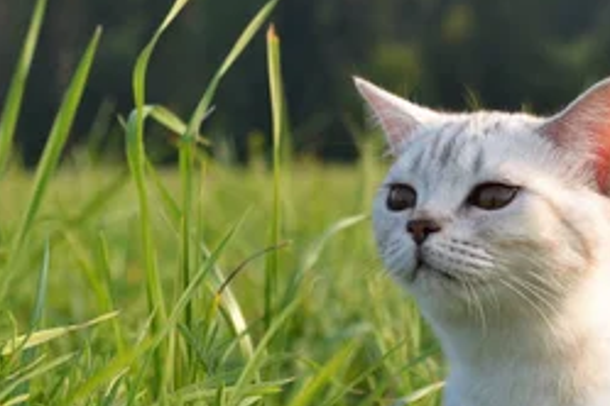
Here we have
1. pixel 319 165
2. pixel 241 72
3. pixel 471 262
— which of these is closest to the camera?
pixel 471 262

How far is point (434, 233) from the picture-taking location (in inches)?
94.8

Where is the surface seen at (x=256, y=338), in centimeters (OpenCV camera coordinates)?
(-12, 34, 328)

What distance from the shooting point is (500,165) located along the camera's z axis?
249 centimetres

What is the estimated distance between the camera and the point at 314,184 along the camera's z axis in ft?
21.0

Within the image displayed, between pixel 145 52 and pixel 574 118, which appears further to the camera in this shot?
pixel 574 118

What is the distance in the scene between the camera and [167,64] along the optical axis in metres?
45.6

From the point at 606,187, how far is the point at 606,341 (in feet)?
1.29

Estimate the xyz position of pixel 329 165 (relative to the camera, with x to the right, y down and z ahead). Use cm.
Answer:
(19, -29, 998)

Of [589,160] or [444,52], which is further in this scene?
[444,52]

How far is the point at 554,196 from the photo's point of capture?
2421 millimetres

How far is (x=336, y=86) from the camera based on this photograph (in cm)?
4253

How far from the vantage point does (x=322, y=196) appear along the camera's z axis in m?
6.54

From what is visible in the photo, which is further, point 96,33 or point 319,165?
point 319,165

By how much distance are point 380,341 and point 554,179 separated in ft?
2.45

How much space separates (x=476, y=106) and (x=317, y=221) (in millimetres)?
2256

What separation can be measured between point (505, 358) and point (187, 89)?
44.6 metres

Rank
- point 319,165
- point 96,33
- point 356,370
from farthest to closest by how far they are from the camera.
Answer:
point 319,165, point 356,370, point 96,33

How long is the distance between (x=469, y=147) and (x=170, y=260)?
3.21m

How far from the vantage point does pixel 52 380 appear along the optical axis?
2275 millimetres

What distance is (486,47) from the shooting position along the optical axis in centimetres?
4470

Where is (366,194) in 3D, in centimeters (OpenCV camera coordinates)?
(20, -3, 418)

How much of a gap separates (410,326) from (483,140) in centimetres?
72
